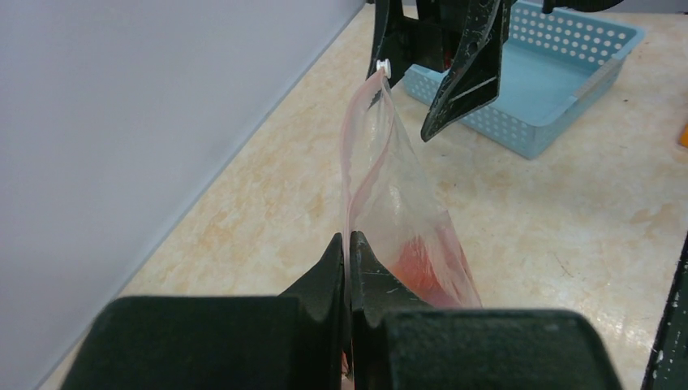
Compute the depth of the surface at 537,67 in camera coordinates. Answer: 23.0 inches
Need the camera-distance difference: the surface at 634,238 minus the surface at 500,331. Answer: 14.6 inches
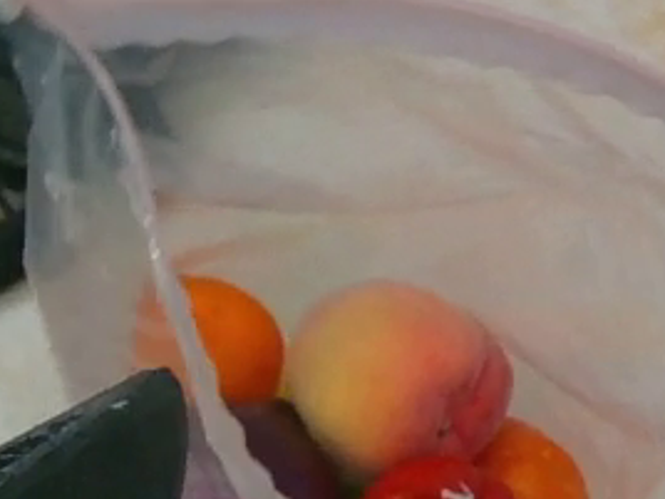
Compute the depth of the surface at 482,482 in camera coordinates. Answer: 13.8 inches
